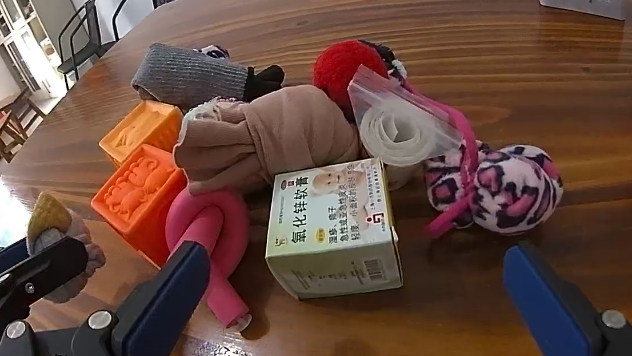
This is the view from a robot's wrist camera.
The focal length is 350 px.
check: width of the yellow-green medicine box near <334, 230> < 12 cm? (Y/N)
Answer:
Y
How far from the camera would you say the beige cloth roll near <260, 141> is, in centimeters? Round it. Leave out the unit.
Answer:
15
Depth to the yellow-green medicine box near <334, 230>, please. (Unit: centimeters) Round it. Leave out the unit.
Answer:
13
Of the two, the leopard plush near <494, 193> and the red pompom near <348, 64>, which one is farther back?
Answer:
red pompom
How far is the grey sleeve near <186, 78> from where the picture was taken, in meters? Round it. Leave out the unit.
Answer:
0.23
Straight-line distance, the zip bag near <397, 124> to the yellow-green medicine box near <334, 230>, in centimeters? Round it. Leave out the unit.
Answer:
6
